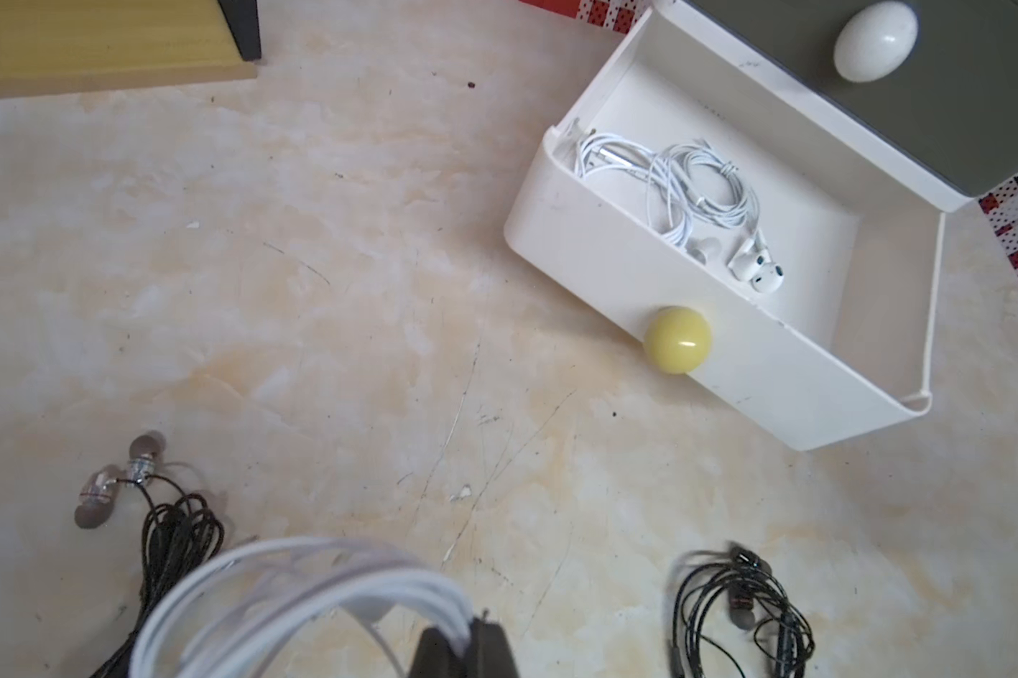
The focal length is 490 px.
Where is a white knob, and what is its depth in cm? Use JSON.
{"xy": [875, 42], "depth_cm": 21.1}
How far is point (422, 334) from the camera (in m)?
0.31
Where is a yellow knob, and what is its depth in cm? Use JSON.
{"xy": [678, 332], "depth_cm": 21.6}
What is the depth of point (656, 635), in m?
0.27
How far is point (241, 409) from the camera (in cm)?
26.0
